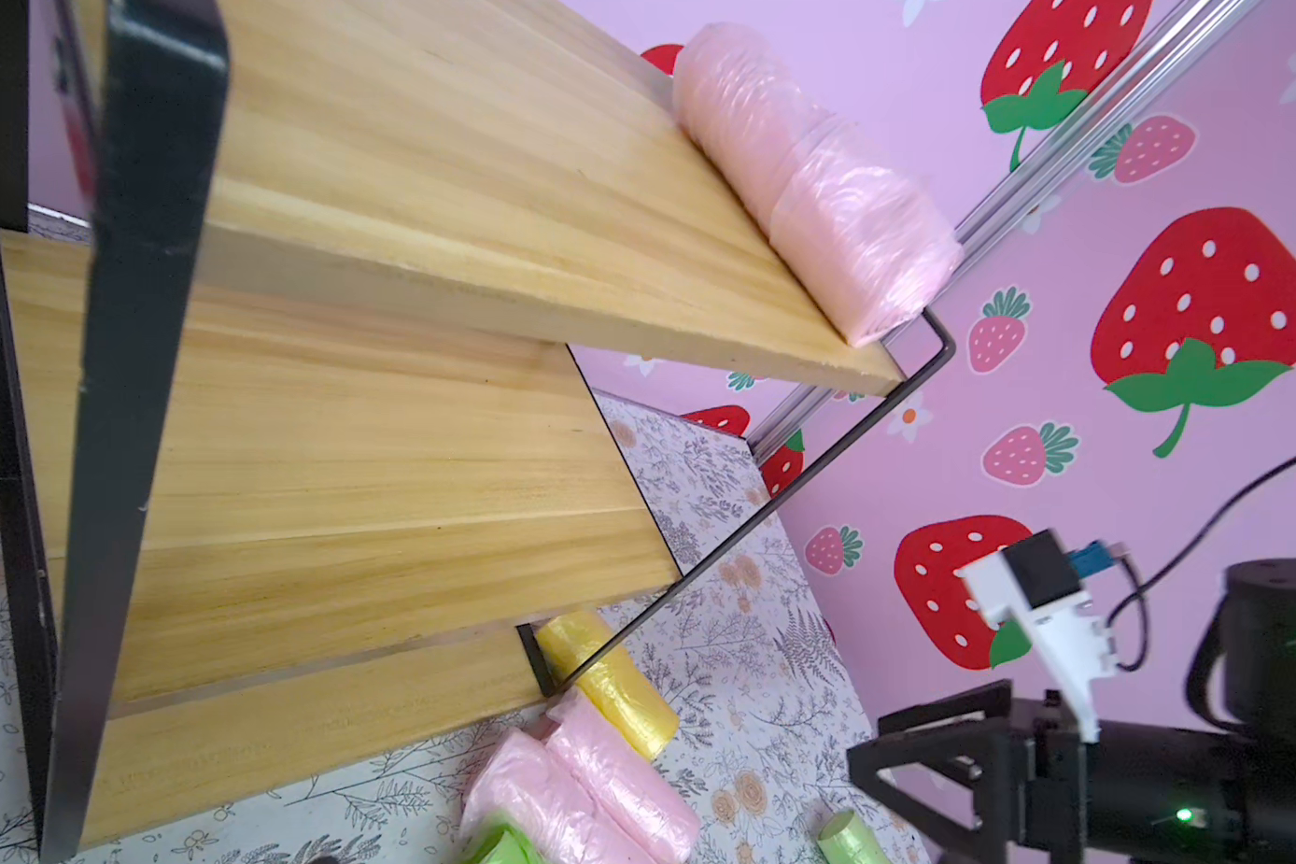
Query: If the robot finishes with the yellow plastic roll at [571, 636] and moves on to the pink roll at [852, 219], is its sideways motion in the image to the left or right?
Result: right
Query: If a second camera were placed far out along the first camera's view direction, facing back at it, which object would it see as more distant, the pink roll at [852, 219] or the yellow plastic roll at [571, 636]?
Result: the pink roll
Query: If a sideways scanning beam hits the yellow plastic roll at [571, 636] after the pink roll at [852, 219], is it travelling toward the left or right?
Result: left
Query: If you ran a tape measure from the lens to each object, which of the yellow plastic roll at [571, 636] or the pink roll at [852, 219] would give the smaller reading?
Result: the pink roll
